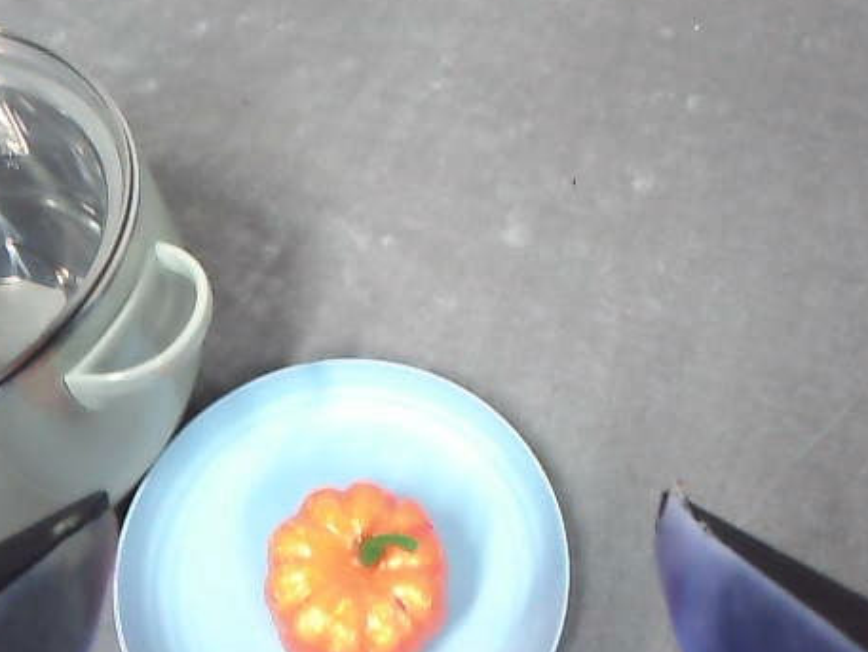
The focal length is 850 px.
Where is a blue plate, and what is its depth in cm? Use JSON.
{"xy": [302, 428], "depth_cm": 43.2}
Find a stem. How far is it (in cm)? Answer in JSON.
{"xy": [375, 546], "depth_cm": 33.5}
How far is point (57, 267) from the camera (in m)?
0.455
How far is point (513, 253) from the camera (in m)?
0.496
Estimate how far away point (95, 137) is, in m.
0.372
